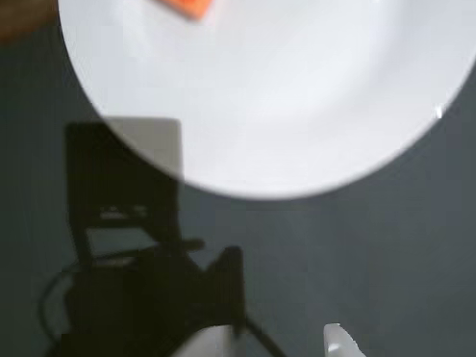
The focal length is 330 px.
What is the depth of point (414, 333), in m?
0.181
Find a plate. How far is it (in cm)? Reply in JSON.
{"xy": [317, 69], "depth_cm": 15.5}
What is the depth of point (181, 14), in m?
0.151
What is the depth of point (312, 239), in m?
0.185
